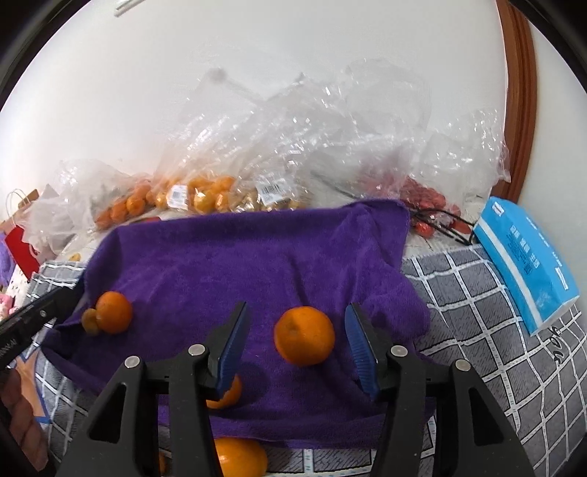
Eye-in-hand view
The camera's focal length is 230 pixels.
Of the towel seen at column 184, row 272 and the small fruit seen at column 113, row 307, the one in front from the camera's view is the small fruit.
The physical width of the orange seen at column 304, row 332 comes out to 3.9 centimeters.
